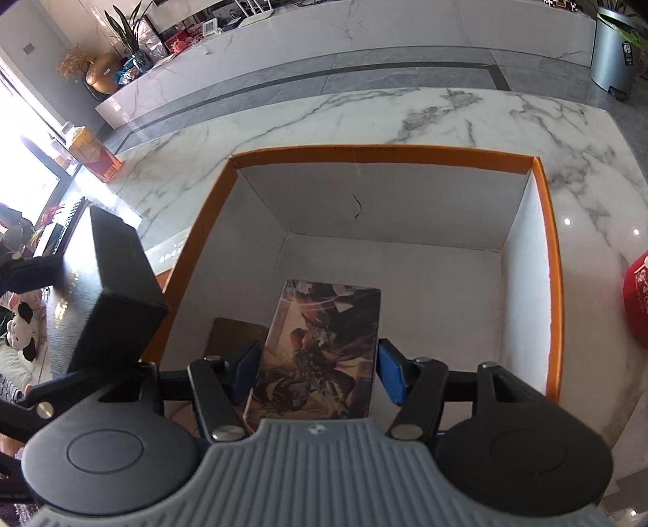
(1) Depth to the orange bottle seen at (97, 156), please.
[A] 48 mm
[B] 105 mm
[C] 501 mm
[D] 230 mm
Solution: C
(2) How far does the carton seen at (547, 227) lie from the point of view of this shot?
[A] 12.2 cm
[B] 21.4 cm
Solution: A
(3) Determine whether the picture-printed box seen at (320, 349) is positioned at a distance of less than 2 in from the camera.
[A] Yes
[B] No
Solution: B
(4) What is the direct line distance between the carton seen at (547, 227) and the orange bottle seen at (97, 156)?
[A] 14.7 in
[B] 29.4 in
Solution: B
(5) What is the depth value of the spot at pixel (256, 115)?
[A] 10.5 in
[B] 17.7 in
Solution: B
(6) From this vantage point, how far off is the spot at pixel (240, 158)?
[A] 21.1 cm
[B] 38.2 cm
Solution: A
